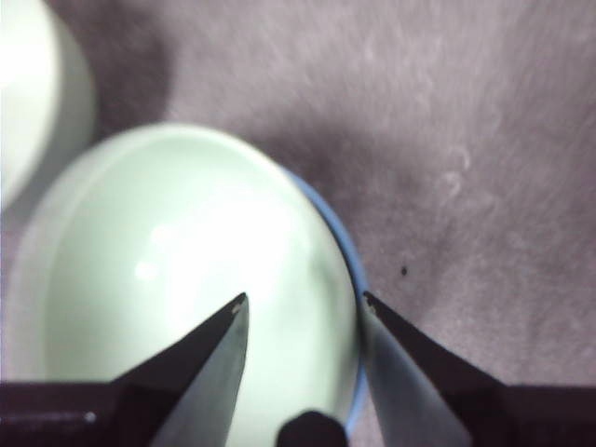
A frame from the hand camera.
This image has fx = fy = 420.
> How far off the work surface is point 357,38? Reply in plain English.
It's 0.0 cm up.
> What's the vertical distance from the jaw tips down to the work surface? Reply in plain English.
The tips are 6.8 cm up.
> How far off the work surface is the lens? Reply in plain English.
The camera is at 20.0 cm.
